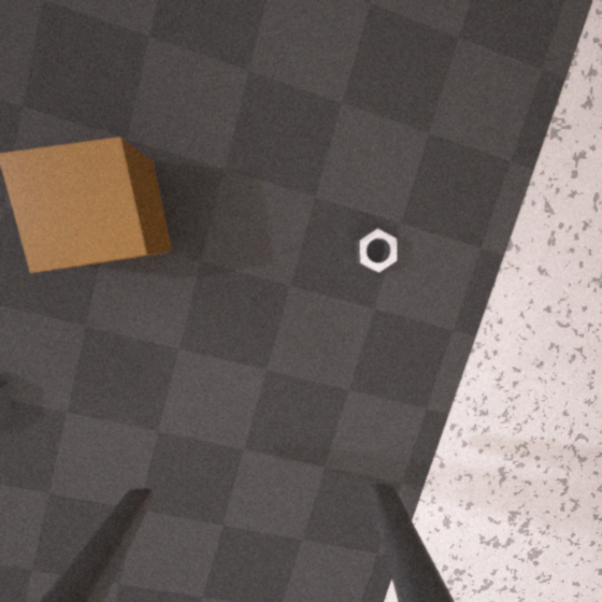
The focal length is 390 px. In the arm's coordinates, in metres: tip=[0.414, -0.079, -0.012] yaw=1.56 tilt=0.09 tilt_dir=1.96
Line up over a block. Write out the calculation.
Block: at (85, 203)
Spot straight below the gripper: (261, 429)
Error right in the image: about -0.044 m
Error up in the image: about 0.081 m
Image right, in the arm's axes = (cos(yaw), sin(yaw)) = (cos(1.56), sin(1.56)) = (0.011, 1.000)
Image up, in the arm's axes = (-sin(yaw), cos(yaw)) = (-1.000, 0.011)
Move = error right * image right + error up * image up = -0.044 * (0.011, 1.000) + 0.081 * (-1.000, 0.011) = (-0.081, -0.043) m
New position = tip + move = (0.414, -0.079) + (-0.081, -0.043) = (0.333, -0.122) m
Length of the move = sqrt((-0.081)^2 + (-0.043)^2) = 0.092 m
Lined up to begin with (within 0.02 m)? 0.092 >= 0.02, so no
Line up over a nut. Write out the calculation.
Nut: at (387, 255)
Spot straight below the gripper: (261, 429)
Error right in the image: about 0.045 m
Error up in the image: about 0.065 m
Image right, in the arm's axes = (cos(yaw), sin(yaw)) = (cos(1.56), sin(1.56)) = (0.011, 1.000)
Image up, in the arm's axes = (-sin(yaw), cos(yaw)) = (-1.000, 0.011)
Move = error right * image right + error up * image up = 0.045 * (0.011, 1.000) + 0.065 * (-1.000, 0.011) = (-0.065, 0.046) m
New position = tip + move = (0.414, -0.079) + (-0.065, 0.046) = (0.349, -0.033) m
Length of the move = sqrt((-0.065)^2 + 0.046^2) = 0.080 m
Lined up to begin with (within 0.02 m)? 0.080 >= 0.02, so no
